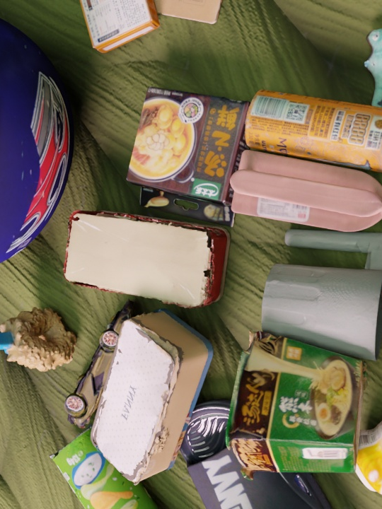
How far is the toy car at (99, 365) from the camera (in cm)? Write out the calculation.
Edge pixels: (128, 301), (77, 426)
Real size: about 15.1 cm
Apparent size = sqrt((128 - 77)^2 + (426 - 301)^2) = 135 px
Focal length: about 650 px
Depth = focal length * real size / apparent size = 650 * 15.1 / 135 = 72.7 cm
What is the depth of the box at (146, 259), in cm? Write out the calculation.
Edge pixels: (65, 245), (225, 271)
Real size: about 17.2 cm
Apparent size = sqrt((225 - 65)^2 + (271 - 245)^2) = 162 px
Depth = focal length * real size / apparent size = 650 * 17.2 / 162 = 69.0 cm
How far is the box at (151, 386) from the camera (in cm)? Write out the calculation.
Edge pixels: (179, 318), (121, 474)
Real size: about 17.3 cm
Apparent size = sqrt((179 - 121)^2 + (474 - 318)^2) = 166 px
Depth = focal length * real size / apparent size = 650 * 17.3 / 166 = 67.7 cm
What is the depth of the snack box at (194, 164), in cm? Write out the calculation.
Edge pixels: (198, 94), (177, 213)
Real size: about 12.7 cm
Apparent size = sqrt((198 - 177)^2 + (213 - 94)^2) = 121 px
Depth = focal length * real size / apparent size = 650 * 12.7 / 121 = 68.2 cm
